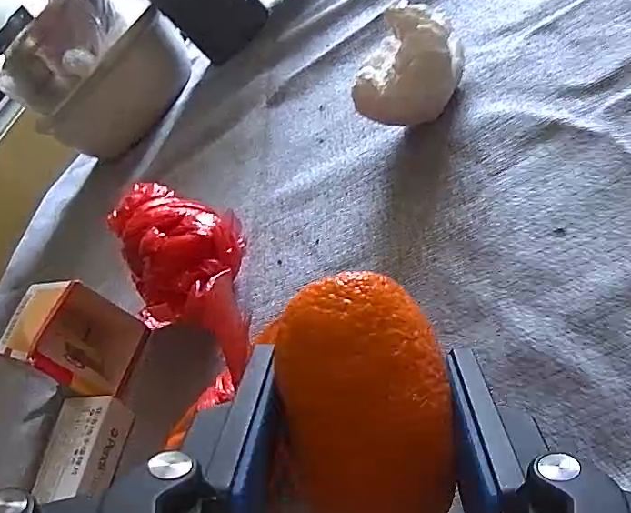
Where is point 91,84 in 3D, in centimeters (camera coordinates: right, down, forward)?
(-20.0, -14.8, 45.0)

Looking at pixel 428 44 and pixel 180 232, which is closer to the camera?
pixel 428 44

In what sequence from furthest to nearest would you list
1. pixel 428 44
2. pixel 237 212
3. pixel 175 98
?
pixel 175 98 → pixel 237 212 → pixel 428 44

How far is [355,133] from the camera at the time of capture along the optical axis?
253 millimetres

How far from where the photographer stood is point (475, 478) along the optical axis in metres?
0.080

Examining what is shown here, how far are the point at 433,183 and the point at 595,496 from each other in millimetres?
143

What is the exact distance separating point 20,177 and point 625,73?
0.744m

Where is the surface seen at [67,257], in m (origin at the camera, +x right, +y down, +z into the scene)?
(-0.210, 0.004, 0.443)

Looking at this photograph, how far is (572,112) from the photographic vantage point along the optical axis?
0.169 m

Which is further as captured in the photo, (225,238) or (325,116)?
(325,116)

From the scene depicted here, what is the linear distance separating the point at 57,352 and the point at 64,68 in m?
0.321

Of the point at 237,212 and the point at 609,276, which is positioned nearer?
the point at 609,276

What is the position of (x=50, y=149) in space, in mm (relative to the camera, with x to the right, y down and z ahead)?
(-385, -147, 734)

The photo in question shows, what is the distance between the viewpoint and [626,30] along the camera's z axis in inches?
6.72

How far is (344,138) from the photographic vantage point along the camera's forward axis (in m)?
0.257

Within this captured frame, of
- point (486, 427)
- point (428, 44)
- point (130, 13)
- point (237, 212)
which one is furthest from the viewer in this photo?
point (130, 13)

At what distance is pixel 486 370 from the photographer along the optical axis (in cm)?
13.8

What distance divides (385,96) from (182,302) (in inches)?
4.39

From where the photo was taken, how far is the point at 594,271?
0.435 ft

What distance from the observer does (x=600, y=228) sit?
13.8cm

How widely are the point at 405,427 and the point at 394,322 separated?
0.019 m

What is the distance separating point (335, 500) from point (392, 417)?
0.069 ft

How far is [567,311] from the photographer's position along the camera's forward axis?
0.131 metres
